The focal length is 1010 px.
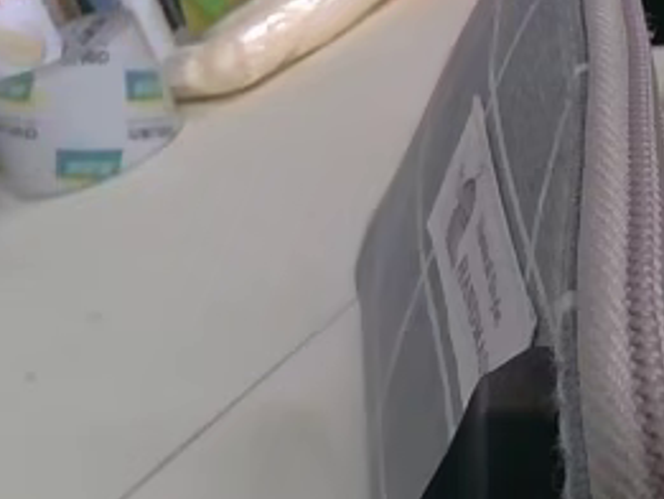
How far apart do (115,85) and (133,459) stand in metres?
0.260

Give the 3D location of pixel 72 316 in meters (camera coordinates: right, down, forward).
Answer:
(-0.096, 0.026, 0.398)

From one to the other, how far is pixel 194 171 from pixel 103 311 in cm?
11.5

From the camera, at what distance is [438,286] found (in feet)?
0.504

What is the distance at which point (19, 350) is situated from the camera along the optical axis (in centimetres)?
38.7

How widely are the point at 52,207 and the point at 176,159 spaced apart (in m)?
0.064

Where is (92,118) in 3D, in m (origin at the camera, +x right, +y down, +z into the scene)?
(-0.113, -0.062, 0.508)

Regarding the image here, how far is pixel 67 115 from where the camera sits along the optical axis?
0.505 m

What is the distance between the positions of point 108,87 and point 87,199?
0.182 ft

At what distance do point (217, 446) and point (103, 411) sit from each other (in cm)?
5.6

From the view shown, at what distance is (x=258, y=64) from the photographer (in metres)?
0.556

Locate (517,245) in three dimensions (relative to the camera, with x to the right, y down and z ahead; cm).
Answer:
(2.1, 0.0, 11.1)

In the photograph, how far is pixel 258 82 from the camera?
0.571m

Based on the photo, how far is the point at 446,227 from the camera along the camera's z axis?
0.157m

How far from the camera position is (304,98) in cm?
52.6

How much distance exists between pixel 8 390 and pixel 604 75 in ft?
0.994

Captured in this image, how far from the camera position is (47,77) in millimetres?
499

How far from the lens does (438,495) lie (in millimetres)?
71
